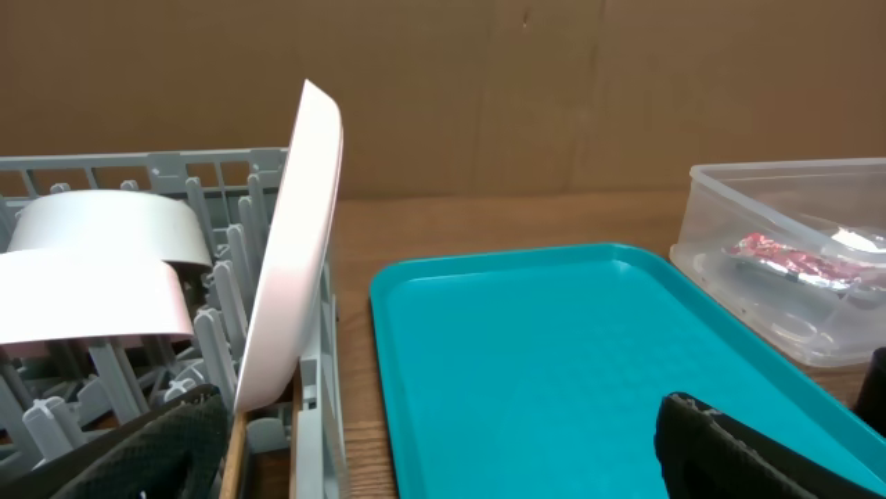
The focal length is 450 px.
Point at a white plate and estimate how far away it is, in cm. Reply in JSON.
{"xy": [309, 182], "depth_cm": 18.1}
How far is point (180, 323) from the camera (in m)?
0.260
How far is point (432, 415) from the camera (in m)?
0.302
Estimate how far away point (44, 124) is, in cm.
50.3
